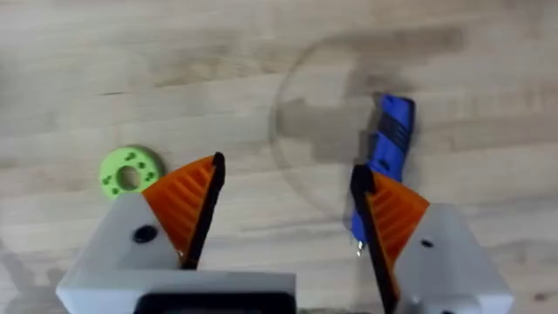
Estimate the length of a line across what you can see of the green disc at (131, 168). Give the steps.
Real size ≈ 8.8 cm
Edge pixels: (100, 176), (159, 163)
Size in the image = √((159 − 100)² + (176 − 163)²) = 60 px
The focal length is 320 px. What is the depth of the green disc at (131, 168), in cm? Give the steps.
Distance = focal length × real size / size in the image = 320 × 8.8 / 60 = 46.9 cm
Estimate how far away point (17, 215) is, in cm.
50.2
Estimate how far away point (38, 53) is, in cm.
45.3
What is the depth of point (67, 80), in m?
0.46
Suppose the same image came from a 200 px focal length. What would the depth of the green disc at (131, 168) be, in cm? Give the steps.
Distance = focal length × real size / size in the image = 200 × 8.8 / 60 = 29.3 cm
